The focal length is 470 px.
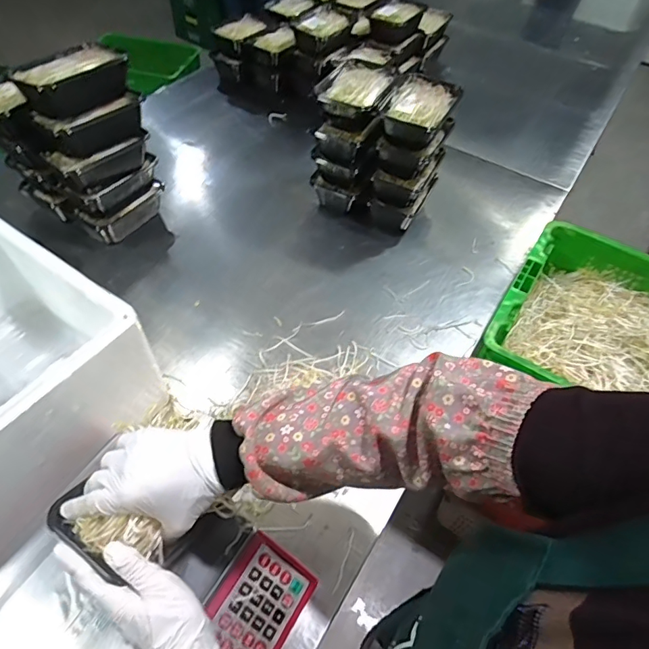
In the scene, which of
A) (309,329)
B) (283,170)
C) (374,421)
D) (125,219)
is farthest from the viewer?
(283,170)

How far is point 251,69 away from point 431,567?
5.012 ft

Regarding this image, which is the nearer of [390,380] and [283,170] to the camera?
[390,380]

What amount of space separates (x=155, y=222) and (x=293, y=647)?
0.83 m

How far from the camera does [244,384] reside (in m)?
0.78

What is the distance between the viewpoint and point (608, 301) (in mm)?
949

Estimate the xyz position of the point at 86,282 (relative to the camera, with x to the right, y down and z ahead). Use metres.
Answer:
(-0.308, -0.054, 0.601)

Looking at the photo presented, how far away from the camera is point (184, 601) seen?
1.270ft

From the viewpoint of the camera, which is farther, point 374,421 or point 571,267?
point 571,267

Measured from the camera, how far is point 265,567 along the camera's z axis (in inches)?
21.59

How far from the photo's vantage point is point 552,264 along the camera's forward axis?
1012 millimetres

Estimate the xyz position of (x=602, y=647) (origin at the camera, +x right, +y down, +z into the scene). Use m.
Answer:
(0.130, 0.152, 0.218)

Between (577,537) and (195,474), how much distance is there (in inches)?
11.70

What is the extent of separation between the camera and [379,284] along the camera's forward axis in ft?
3.02

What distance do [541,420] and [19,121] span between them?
90.2 cm

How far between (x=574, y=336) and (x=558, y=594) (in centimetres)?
70.8

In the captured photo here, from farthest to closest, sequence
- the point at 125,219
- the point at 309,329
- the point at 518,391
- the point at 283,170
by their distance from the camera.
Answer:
the point at 283,170 > the point at 125,219 > the point at 309,329 > the point at 518,391

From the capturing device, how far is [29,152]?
2.716ft

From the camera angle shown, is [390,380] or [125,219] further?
[125,219]

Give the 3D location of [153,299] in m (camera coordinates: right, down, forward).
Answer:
(-0.318, -0.047, 0.863)

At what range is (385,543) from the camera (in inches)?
54.77

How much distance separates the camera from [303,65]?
122.9cm

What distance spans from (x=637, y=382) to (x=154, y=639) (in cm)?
80.8
